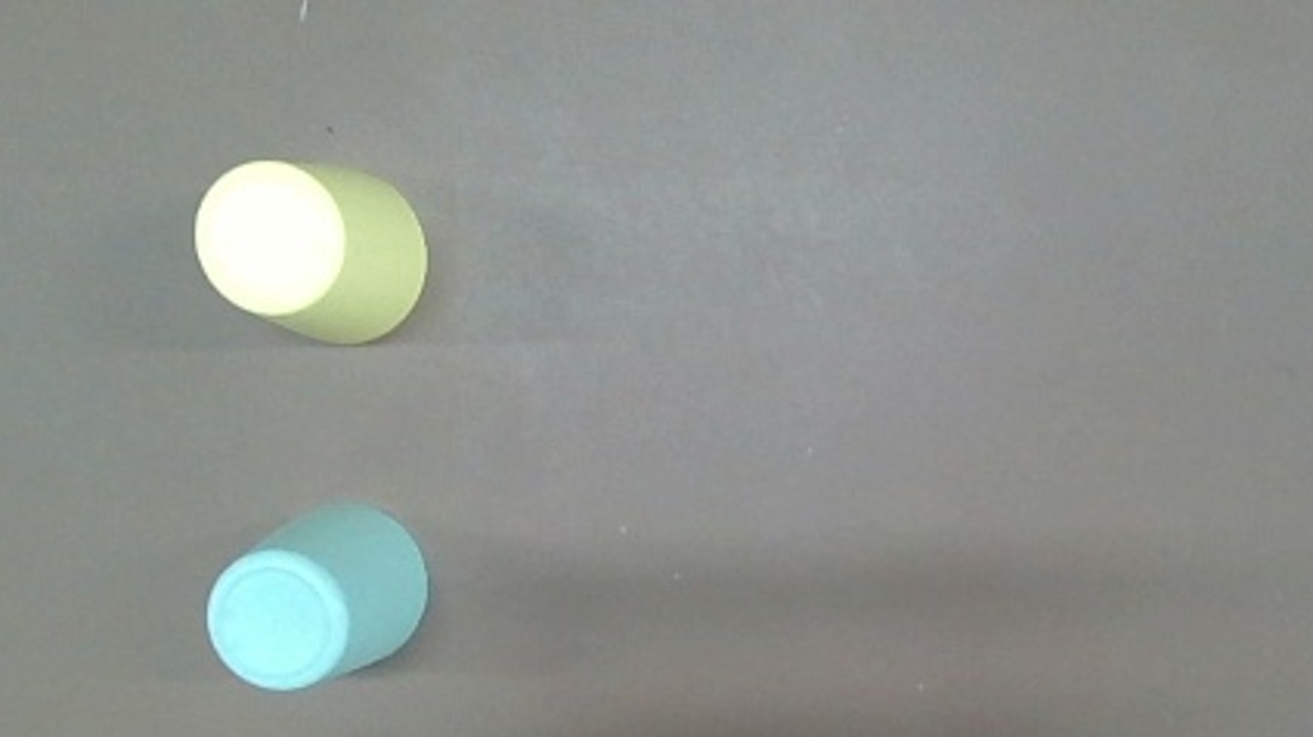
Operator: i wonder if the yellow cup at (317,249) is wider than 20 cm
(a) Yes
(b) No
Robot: (b) No
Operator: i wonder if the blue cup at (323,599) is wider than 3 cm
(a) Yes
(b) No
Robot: (a) Yes
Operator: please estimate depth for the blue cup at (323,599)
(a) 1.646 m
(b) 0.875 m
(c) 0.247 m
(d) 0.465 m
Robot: (d) 0.465 m
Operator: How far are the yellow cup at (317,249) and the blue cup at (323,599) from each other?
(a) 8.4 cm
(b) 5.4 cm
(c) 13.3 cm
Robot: (c) 13.3 cm
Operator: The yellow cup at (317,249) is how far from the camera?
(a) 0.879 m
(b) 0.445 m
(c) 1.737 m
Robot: (b) 0.445 m
